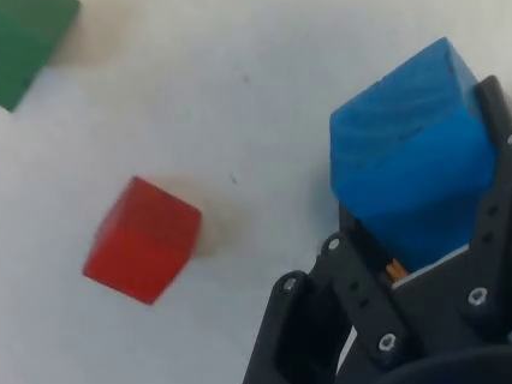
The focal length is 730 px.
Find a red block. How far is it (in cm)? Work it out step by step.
Pixel: (144, 241)
Endpoints: (119, 290), (170, 195)
Apparent size = √((170 − 119)² + (290 − 195)²) = 108 px
Physical size ≈ 6.7 cm
Distance = focal length × physical size / apparent size = 730 × 6.7 / 108 = 45.3 cm
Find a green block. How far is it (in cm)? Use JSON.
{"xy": [9, 17], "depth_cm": 33.7}
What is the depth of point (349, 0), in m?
0.38
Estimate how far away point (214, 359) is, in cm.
56.8
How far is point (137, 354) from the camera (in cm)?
56.5
